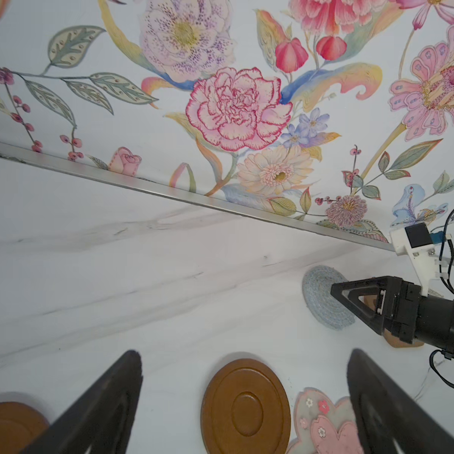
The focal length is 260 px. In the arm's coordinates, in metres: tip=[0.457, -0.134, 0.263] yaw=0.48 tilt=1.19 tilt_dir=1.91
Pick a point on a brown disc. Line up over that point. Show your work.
Brown disc: at (244, 409)
Where the gripper would land: (168, 424)
Offset right in the image ≈ 0.086 m
Offset up in the image ≈ 0.014 m
Image right, in the arm's axes = (cos(yaw), sin(yaw)) = (cos(0.48), sin(0.48)) = (0.887, 0.462)
Image up, in the arm's axes = (-sin(yaw), cos(yaw)) = (-0.462, 0.887)
Move = offset right × image right + offset up × image up = 0.086 × (0.887, 0.462) + 0.014 × (-0.462, 0.887) = (0.070, 0.052) m
Target = tip + move = (0.457, -0.134) + (0.070, 0.052) = (0.527, -0.082) m
Length of the move = √(0.070² + 0.052²) = 0.087 m
Lined up before the move (within 0.02 m)? 0.087 ≥ 0.02, so no
